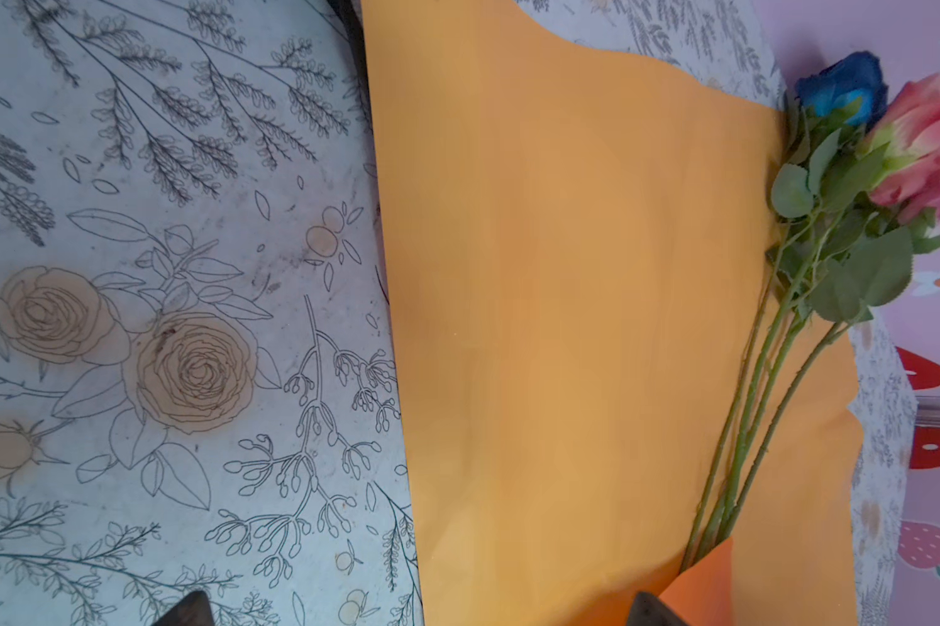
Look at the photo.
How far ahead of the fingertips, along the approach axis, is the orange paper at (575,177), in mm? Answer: About 198 millimetres along the axis.
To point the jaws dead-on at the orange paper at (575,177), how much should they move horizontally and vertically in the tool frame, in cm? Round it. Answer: Move 9 centimetres to the right and 7 centimetres up.
